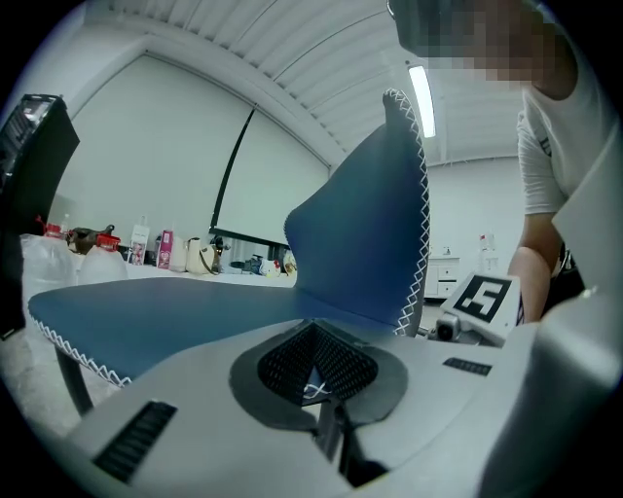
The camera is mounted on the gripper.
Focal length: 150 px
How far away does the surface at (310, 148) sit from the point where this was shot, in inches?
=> 93.7 in
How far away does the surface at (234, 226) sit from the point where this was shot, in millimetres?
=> 1400 mm
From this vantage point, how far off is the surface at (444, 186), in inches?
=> 90.7 in
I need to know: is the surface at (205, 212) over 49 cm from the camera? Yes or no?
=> Yes
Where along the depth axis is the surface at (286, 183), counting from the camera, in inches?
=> 77.9 in
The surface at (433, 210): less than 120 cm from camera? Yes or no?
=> No
